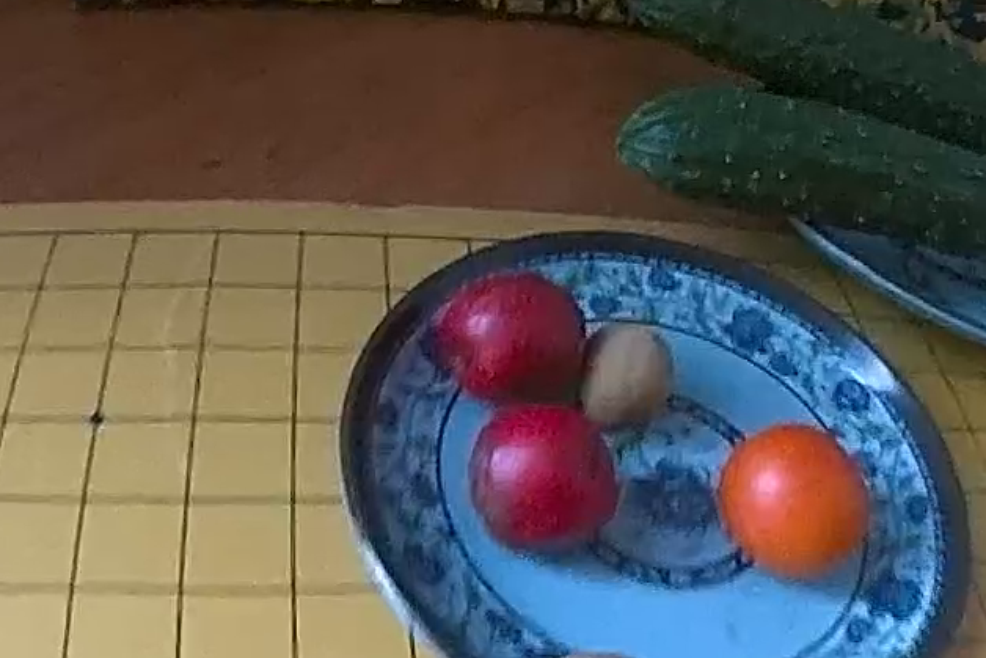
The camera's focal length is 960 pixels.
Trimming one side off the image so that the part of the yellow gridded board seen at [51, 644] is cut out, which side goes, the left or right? left
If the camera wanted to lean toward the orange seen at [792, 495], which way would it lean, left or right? right
